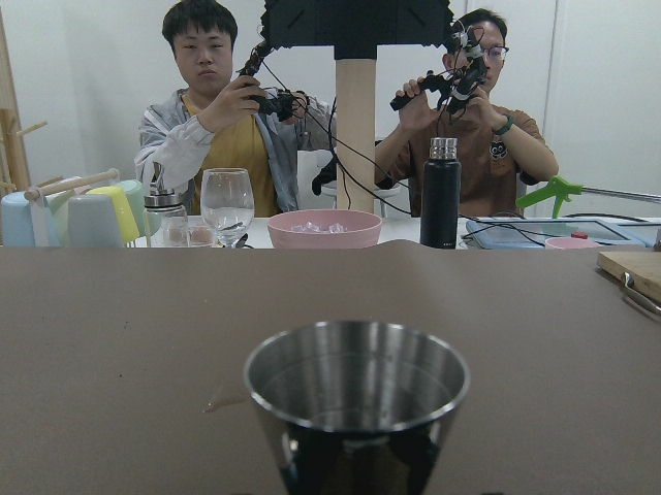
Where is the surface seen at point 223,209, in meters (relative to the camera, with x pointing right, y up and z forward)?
(-0.150, 0.057, 0.672)

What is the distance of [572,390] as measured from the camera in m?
0.301

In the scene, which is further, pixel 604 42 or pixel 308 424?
pixel 604 42

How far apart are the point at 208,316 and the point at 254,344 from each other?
0.074 meters

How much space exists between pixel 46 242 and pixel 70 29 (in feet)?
6.969

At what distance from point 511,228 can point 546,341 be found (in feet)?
2.039

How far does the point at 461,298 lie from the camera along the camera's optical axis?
0.450m

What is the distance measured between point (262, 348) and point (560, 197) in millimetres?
1223

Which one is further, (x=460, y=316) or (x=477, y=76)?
(x=477, y=76)

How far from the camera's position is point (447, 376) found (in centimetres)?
11.4

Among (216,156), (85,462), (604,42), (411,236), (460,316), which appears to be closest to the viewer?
(85,462)

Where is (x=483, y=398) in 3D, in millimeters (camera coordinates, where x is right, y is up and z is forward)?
(93, -91, 293)

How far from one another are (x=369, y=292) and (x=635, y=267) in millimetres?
268

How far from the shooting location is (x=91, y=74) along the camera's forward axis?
2.358 metres

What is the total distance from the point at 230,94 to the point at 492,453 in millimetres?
1032

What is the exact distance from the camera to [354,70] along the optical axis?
1115 millimetres

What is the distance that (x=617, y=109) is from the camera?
2.383m

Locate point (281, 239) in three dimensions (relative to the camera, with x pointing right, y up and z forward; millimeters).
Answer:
(-77, 16, 747)

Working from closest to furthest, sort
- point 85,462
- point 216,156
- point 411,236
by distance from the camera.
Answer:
point 85,462, point 411,236, point 216,156

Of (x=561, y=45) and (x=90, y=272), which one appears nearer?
(x=90, y=272)

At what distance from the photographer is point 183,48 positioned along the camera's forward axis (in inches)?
47.93

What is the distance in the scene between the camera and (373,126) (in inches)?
45.75

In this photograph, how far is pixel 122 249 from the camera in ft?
2.060
